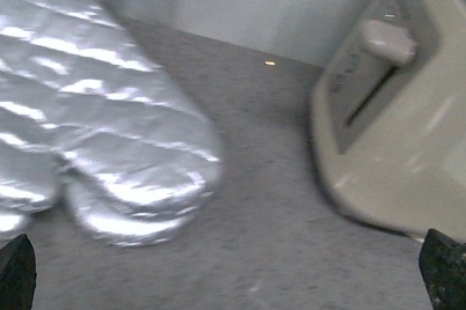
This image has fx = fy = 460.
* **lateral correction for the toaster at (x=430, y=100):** right
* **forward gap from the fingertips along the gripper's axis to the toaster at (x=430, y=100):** 161 millimetres
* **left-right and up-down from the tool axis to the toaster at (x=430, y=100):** right by 130 millimetres, then down by 30 millimetres
